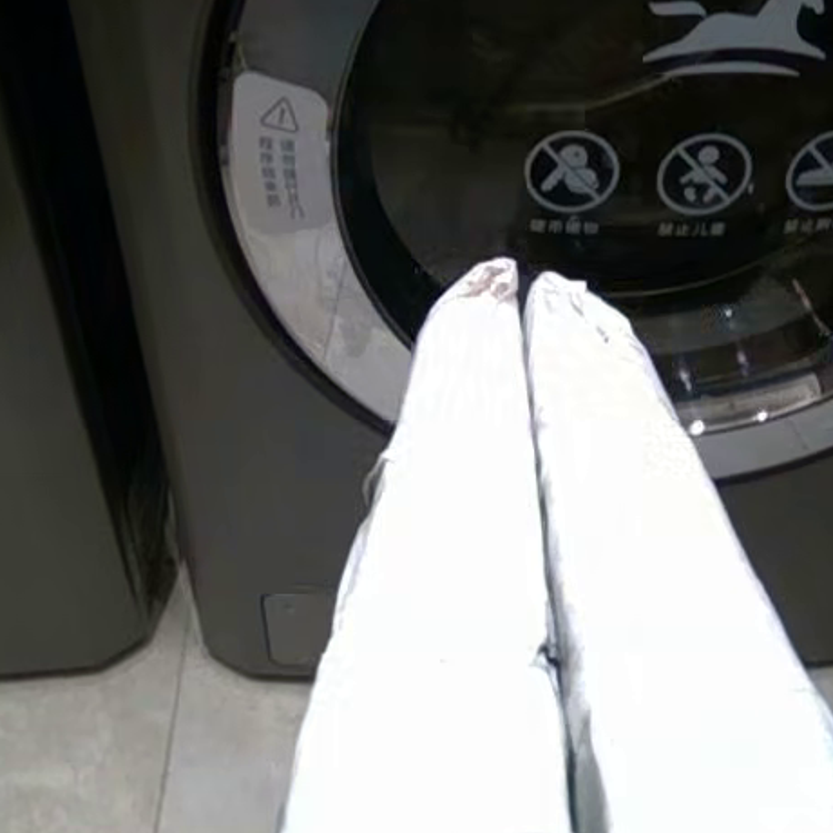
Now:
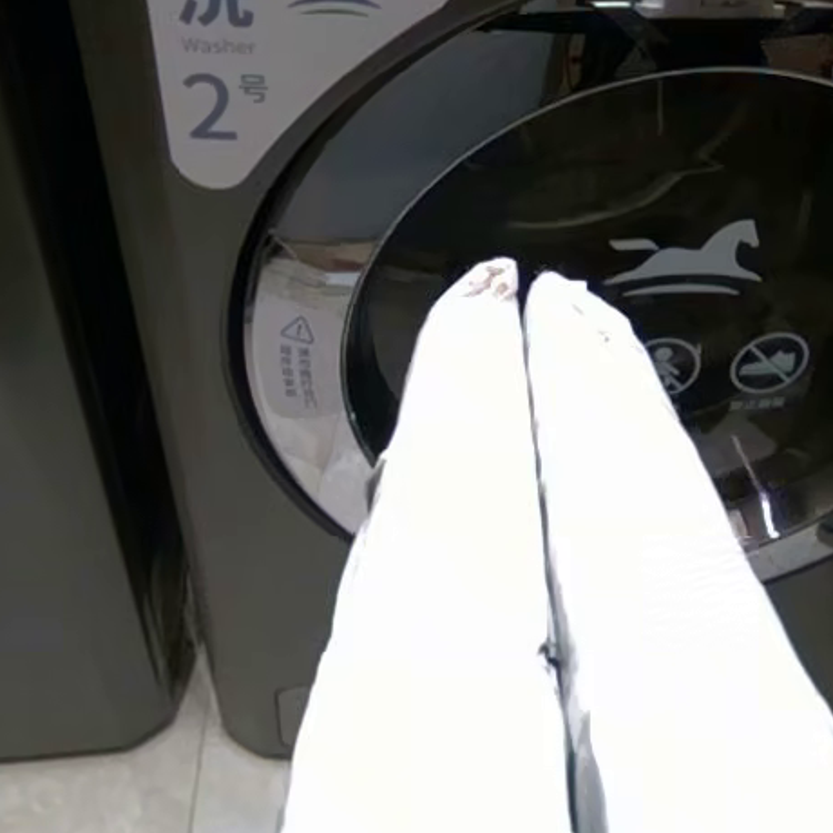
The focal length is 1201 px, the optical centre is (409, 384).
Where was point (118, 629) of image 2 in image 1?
[85, 522]
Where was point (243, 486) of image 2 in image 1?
[220, 331]
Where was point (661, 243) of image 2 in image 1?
[710, 7]
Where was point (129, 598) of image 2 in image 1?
[96, 486]
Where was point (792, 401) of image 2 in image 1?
out of view
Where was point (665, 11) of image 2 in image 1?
out of view
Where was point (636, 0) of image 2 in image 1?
out of view
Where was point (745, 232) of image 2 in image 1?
out of view
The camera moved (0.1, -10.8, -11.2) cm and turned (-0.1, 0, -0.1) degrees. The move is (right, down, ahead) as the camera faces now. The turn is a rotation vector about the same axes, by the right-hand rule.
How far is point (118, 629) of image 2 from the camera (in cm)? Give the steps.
In image 1: (85, 522)
Lens distortion: small
Without the rotation = (85, 522) rotated by (0.1, 0, 0.1) degrees = (85, 519)
Parallax in y = 519 − 629 = -110 px
Pixels from centre = 519 − 384 = 135 px
Depth = (focal length × move down − pixels from centre × move ahead) / parallax = (1201 × (-10.8) − 135 × (-11.2)) / (-110) = (-12970.8 − (-1512)) / (-110) = -11458.8 / (-110) = 104.2 cm
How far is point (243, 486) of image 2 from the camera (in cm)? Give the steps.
In image 1: (220, 331)
Lens distortion: small
Without the rotation = (220, 331) rotated by (0.1, 0, 0.1) degrees = (220, 329)
Parallax in y = 329 − 486 = -157 px
Pixels from centre = 329 − 384 = -55 px
Depth = (focal length × move down − pixels from centre × move ahead) / parallax = (1201 × (-10.8) − (-55) × (-11.2)) / (-157) = (-12970.8 − 616) / (-157) = -13586.8 / (-157) = 86.5 cm
